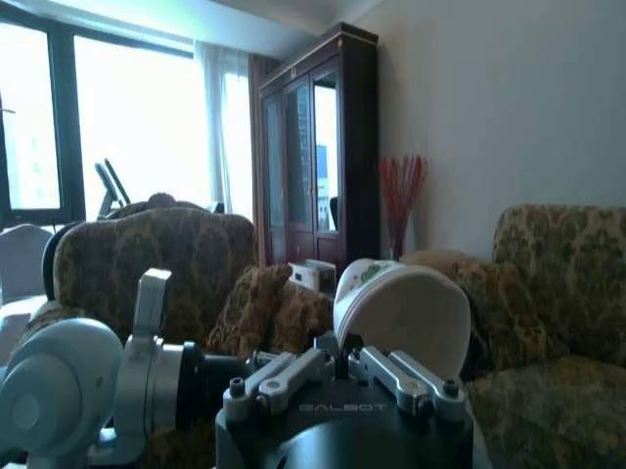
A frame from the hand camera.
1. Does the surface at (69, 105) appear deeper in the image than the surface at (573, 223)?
yes
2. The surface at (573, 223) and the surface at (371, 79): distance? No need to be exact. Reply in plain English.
They're about 6 feet apart.
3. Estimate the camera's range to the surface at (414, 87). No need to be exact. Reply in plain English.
Approximately 8 feet.
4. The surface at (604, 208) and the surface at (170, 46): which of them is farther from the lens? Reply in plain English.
The surface at (170, 46), I'd say.
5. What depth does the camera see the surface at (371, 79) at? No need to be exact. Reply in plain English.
About 9 feet.
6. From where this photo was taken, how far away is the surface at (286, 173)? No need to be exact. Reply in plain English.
Somewhere near 11 feet.
